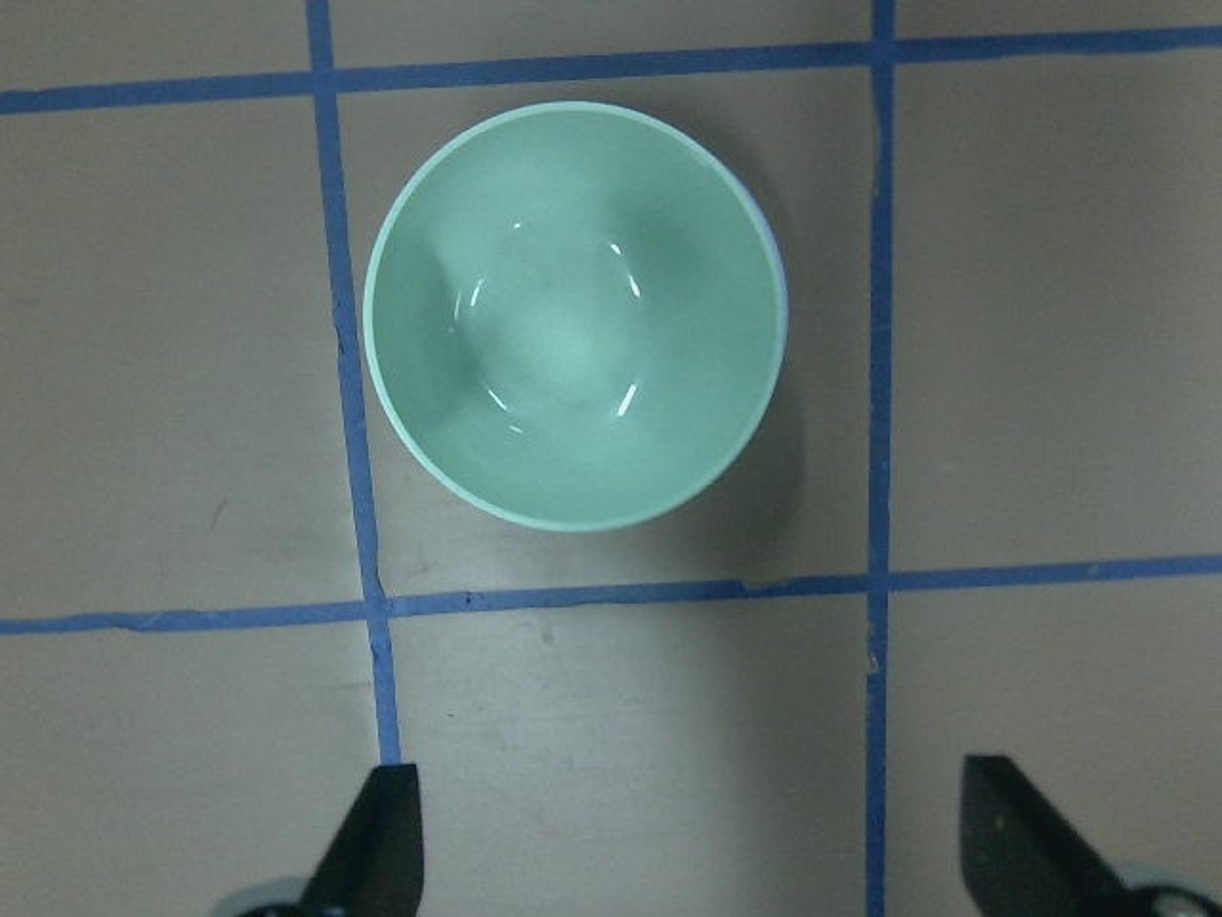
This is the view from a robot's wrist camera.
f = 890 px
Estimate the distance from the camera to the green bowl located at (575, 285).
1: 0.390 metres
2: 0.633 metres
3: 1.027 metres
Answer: 1
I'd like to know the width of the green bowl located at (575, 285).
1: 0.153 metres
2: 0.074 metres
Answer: 1
